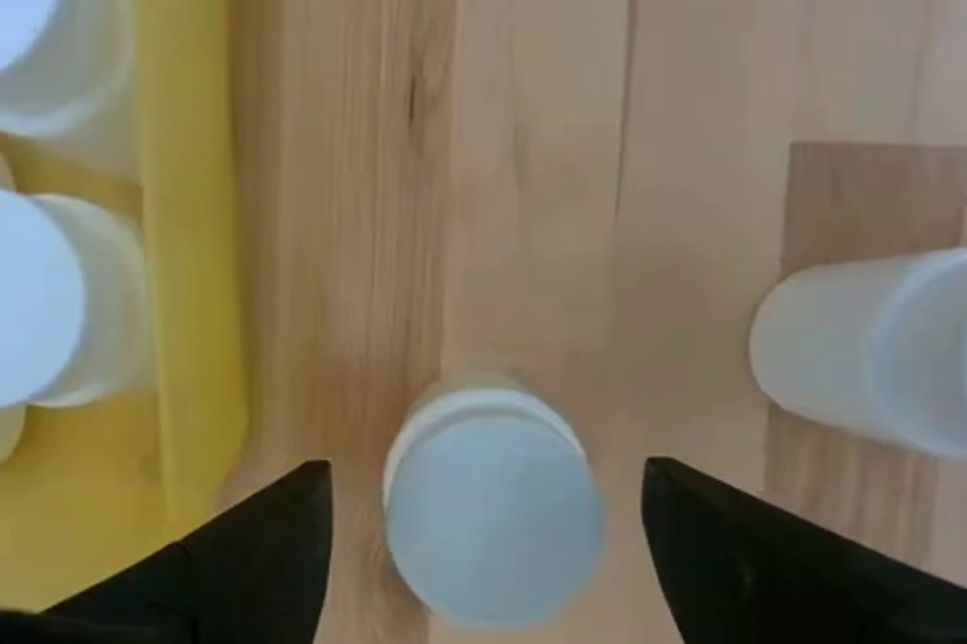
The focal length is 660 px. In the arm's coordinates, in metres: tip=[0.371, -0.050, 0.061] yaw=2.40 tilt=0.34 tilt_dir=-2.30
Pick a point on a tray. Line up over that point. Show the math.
Tray: at (105, 487)
Spot straight below the gripper: (495, 490)
Offset right in the image: about -0.101 m
Offset up in the image: about -0.013 m
Image right, in the arm's axes = (cos(yaw), sin(yaw)) = (cos(2.40), sin(2.40)) = (-0.737, 0.675)
Image up, in the arm's axes = (-sin(yaw), cos(yaw)) = (-0.675, -0.737)
Move = offset right * image right + offset up * image up = -0.101 * (-0.737, 0.675) + (-0.013) * (-0.675, -0.737) = (0.083, -0.059) m
Goal = tip + move = (0.371, -0.050) + (0.083, -0.059) = (0.454, -0.109) m
Distance to move = sqrt(0.083^2 + (-0.059)^2) = 0.102 m
Already lined up (within 0.02 m)? 0.102 >= 0.02, so no
